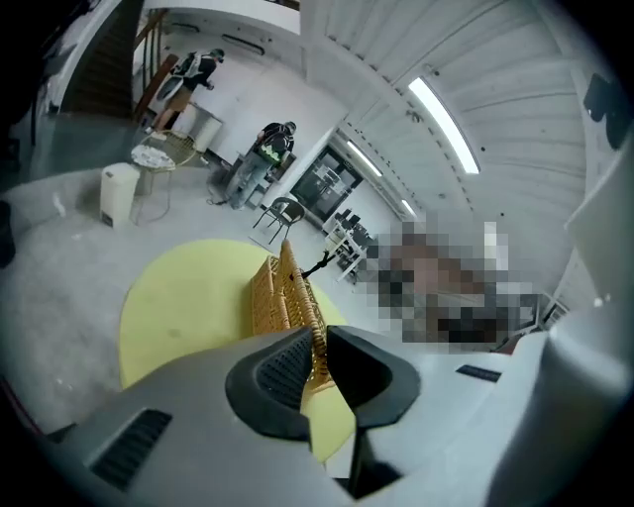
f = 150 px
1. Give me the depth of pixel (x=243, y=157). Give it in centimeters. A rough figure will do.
231 centimeters or so.
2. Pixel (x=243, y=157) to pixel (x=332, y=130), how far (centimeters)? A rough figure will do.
Best guess: 215 centimeters.
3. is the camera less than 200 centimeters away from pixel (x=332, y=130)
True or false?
false
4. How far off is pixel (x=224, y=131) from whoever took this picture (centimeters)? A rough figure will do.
232 centimeters or so.
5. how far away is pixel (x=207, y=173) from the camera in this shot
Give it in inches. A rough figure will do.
The camera is 77 inches from pixel (x=207, y=173).
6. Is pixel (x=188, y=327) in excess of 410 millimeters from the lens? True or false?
false
